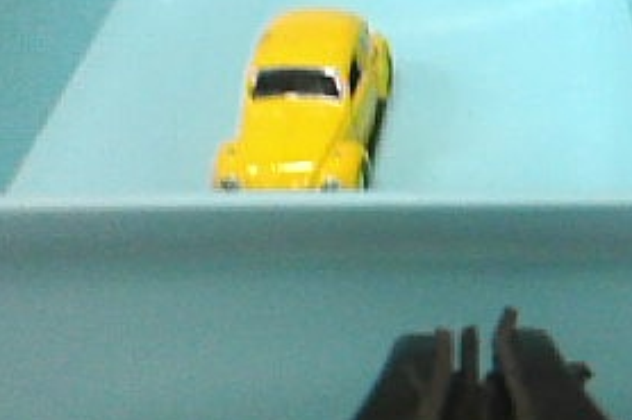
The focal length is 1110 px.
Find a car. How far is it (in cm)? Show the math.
Location: (319, 78)
Edge pixels: (245, 91), (380, 122)
Apparent span = √((380 - 245)² + (122 - 91)²) = 139 px
Actual span ≈ 4.9 cm
Depth = focal length · actual span / apparent span = 1110 · 4.9 / 139 = 39.1 cm
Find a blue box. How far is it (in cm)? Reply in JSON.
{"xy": [10, 316], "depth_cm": 22.1}
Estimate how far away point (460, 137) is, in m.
0.393
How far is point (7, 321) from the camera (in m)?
0.222
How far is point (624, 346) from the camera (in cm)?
22.5
